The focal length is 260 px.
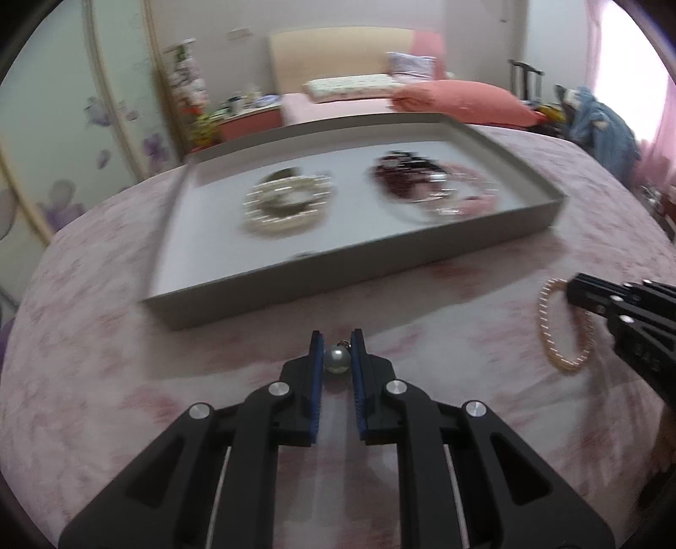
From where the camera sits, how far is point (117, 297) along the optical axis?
0.517ft

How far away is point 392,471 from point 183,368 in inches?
4.74

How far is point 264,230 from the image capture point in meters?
0.18

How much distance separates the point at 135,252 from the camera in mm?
191

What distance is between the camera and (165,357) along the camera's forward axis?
0.13 metres

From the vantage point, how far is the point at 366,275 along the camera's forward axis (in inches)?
5.72

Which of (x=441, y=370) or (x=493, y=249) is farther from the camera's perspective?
(x=493, y=249)

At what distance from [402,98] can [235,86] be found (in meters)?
1.32

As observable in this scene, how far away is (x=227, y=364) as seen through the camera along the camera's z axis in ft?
0.41

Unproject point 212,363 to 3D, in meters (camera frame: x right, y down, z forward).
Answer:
(-0.068, 0.048, 0.124)

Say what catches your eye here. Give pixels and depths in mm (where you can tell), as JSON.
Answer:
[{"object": "pink floral bedspread", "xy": [105, 380]}, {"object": "single grey pearl pendant", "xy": [336, 360], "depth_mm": 112}, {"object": "pink pearl bracelet", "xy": [562, 325]}, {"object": "shallow grey tray", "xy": [295, 291], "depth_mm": 138}]

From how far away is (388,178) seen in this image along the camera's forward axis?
0.673ft

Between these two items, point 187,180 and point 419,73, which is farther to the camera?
point 419,73

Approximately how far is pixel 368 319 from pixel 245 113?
6.170 ft

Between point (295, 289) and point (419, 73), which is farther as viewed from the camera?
point (419, 73)

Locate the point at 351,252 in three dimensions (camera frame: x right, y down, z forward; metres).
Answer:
(0.007, -0.011, 0.125)

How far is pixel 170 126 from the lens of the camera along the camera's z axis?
1466 millimetres

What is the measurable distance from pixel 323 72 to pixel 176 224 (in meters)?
2.08
